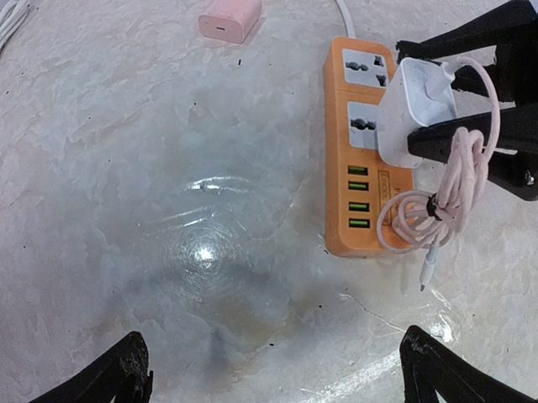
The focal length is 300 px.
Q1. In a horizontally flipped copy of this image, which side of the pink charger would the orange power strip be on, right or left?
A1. left

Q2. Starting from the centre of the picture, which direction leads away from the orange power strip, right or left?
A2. left

